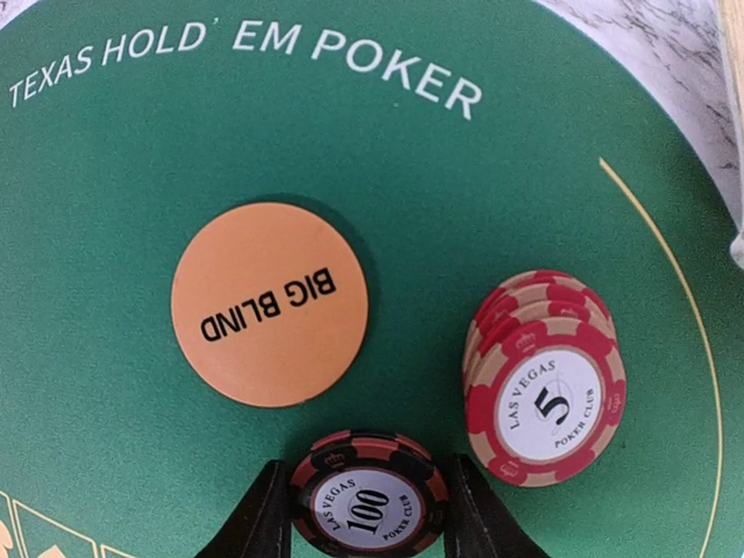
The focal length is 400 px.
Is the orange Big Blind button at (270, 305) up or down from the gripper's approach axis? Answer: up
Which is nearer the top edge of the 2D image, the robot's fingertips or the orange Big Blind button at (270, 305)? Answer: the orange Big Blind button at (270, 305)
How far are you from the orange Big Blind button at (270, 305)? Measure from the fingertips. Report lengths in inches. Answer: 2.0 inches
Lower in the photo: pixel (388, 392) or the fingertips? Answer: the fingertips
